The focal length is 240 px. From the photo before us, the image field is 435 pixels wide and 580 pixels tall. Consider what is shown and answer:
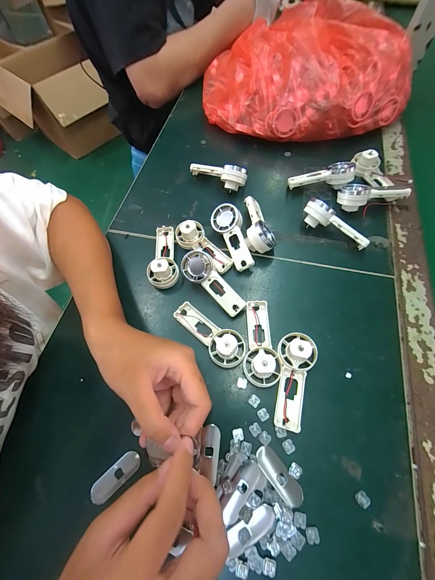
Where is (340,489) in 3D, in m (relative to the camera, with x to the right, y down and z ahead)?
(0.108, 0.175, 0.216)

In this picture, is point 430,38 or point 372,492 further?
point 430,38

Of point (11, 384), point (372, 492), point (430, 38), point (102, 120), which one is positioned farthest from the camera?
point (102, 120)

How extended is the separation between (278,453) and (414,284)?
25.3 cm

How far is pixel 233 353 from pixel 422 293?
0.785 feet

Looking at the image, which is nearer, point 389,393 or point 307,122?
point 389,393

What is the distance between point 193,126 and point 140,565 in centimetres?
57.0

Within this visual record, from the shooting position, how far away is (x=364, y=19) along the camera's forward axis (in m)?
0.40

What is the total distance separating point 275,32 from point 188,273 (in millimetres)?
426

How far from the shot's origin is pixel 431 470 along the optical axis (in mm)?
217

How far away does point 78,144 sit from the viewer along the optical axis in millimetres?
1421

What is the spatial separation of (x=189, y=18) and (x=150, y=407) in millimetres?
839

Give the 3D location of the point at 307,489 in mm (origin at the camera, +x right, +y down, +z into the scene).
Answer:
(80, 176, 217)

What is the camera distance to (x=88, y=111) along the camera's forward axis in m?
1.22

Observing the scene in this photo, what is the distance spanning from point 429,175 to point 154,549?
72.0 centimetres

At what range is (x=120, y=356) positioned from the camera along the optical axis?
0.659 feet

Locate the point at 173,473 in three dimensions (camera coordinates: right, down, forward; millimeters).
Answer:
(-29, 118, 158)

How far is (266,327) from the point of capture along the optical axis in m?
0.28

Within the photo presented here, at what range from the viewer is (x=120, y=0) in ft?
1.39

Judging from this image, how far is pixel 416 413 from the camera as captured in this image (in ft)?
0.78

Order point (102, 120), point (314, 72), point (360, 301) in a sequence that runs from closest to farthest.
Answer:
1. point (360, 301)
2. point (314, 72)
3. point (102, 120)

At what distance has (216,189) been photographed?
1.252ft

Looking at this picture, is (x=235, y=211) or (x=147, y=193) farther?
(x=147, y=193)
